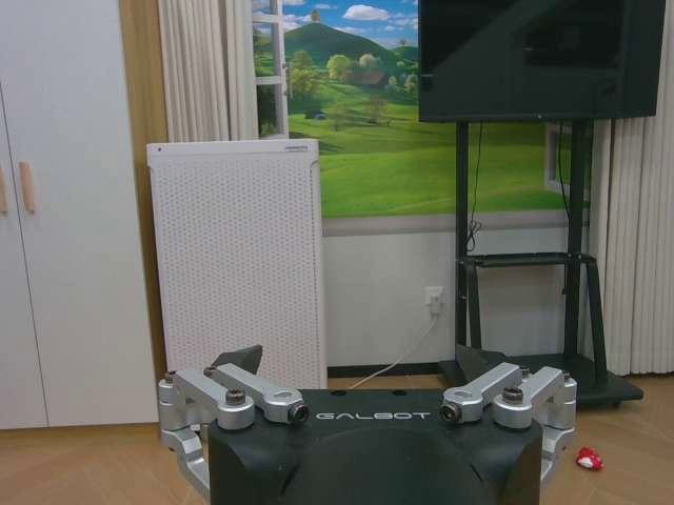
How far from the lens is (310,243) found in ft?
4.56

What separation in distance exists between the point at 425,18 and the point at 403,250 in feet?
3.12

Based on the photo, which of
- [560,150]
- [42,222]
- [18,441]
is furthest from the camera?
[560,150]

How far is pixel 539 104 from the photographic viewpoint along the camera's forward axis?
1599mm

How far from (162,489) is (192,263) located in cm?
70.8

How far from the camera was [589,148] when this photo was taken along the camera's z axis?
1.82 m

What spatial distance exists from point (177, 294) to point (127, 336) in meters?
0.26

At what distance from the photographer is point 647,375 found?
189.5 centimetres

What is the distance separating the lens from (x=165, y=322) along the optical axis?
1417 millimetres

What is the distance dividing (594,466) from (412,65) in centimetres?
165.6

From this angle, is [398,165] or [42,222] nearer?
[42,222]

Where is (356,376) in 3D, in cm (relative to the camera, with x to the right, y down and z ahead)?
(8.7, 57.5, 199.5)

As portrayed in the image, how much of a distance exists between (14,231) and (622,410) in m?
2.34

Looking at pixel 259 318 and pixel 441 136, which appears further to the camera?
pixel 441 136

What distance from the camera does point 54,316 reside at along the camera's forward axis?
4.736ft

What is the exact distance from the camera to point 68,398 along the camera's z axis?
148.8cm

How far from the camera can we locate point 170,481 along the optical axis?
129.2cm

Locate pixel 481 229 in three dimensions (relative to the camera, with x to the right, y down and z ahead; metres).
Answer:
(0.666, -0.128, 1.919)

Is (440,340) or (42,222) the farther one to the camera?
(440,340)

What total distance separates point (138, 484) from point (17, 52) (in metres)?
1.43

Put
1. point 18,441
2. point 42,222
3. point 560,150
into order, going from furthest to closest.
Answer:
point 560,150, point 18,441, point 42,222

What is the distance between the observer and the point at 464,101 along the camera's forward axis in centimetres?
158.2

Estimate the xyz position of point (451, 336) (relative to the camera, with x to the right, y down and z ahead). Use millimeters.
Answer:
(543, 380, 1987)
